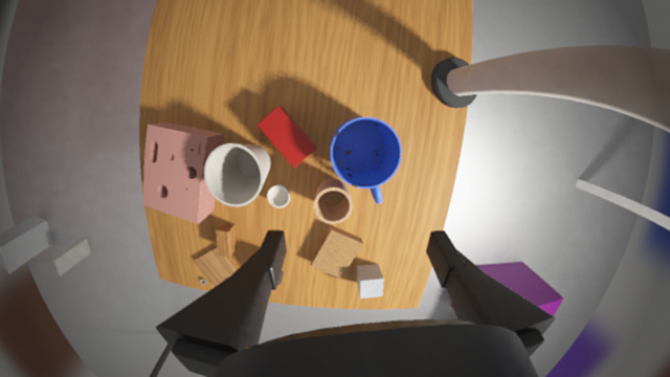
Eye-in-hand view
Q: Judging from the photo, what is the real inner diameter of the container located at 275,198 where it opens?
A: 3 centimetres
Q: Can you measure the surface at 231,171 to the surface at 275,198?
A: 9 centimetres
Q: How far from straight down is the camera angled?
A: 16°
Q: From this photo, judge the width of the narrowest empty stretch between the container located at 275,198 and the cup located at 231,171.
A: 2 centimetres
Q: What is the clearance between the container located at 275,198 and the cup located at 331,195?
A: 4 centimetres
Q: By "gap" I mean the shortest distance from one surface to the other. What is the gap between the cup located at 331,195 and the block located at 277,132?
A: 5 centimetres
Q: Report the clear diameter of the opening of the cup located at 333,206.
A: 5 centimetres
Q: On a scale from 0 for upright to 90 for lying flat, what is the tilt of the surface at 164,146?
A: 90°
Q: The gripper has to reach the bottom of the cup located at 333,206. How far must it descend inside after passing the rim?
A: 6 centimetres
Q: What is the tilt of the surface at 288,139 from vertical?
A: 90°
